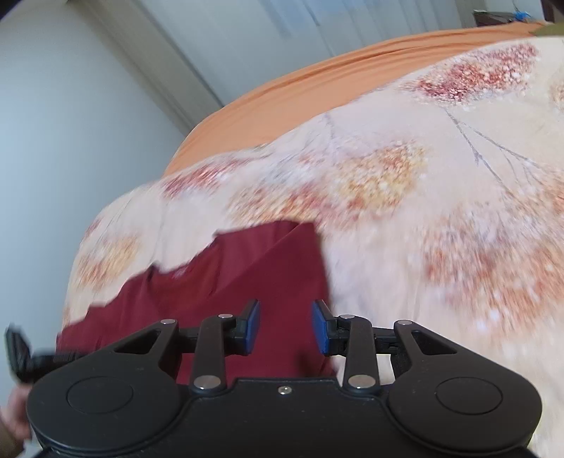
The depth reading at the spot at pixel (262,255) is thirty centimetres.
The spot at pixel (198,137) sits one hundred nine centimetres from the camera.
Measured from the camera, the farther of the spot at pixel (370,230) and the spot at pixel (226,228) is the spot at pixel (226,228).
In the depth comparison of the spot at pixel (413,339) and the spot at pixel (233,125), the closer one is the spot at pixel (413,339).
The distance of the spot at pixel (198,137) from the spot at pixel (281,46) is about one hundred twenty-seven centimetres.
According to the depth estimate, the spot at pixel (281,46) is one hundred sixty-seven centimetres from the camera.
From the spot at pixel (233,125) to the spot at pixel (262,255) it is eighty-one centimetres.
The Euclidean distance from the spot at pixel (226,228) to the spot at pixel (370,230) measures twenty-two centimetres.
